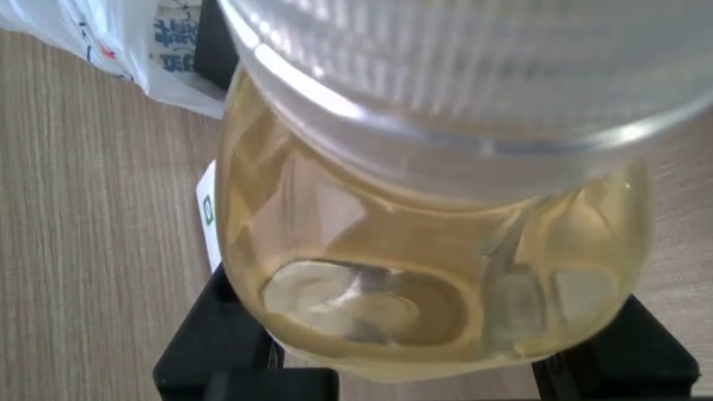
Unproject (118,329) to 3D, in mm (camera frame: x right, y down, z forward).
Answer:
(-143, 78, 234)

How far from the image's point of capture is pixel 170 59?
1.009ft

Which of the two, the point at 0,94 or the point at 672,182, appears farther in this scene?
the point at 672,182

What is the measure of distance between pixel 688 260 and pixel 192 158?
40.1 cm

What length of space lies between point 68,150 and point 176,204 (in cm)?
7.4

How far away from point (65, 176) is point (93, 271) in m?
0.065

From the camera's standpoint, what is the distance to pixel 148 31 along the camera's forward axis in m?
0.239

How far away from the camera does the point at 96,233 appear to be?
0.246 m

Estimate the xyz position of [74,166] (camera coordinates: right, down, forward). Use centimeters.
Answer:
(-18.3, -2.2, 25.3)

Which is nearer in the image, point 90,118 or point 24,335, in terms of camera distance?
point 24,335

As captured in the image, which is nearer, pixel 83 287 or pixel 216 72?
pixel 83 287

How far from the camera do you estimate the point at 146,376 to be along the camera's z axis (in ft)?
0.764

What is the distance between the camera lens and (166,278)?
0.256 meters

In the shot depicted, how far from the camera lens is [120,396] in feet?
0.727

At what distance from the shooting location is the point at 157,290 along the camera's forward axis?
25.1cm

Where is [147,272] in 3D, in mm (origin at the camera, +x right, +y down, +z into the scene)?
(-135, 47, 252)

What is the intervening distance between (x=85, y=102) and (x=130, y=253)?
0.370 ft

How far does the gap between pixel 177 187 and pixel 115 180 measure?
0.126 ft

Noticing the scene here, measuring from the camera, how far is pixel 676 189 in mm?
307

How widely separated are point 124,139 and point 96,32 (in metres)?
0.073

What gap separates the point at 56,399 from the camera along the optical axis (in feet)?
0.688
